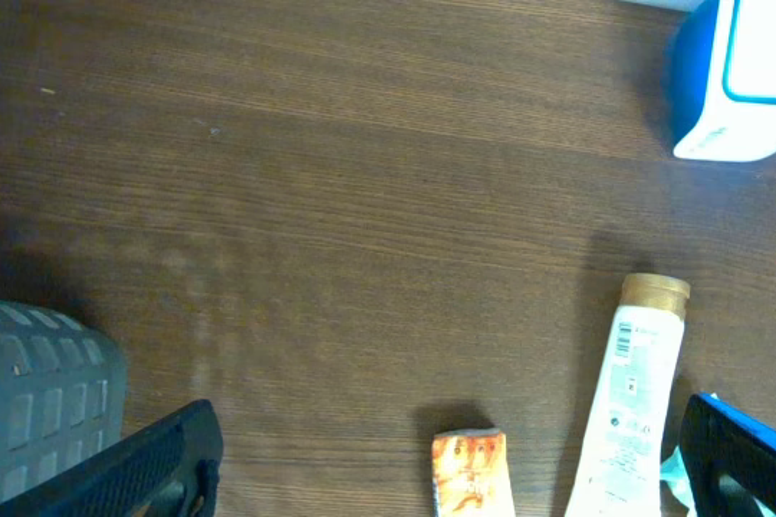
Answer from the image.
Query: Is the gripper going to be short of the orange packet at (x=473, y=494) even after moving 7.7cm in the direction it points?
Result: Yep
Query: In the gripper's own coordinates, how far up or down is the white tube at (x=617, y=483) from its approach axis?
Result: Down by 22.4cm
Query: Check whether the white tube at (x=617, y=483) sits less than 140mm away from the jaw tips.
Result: Nope
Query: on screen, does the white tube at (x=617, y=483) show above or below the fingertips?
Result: Below
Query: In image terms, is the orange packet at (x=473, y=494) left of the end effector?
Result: Nope
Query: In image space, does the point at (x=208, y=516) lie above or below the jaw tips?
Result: Below
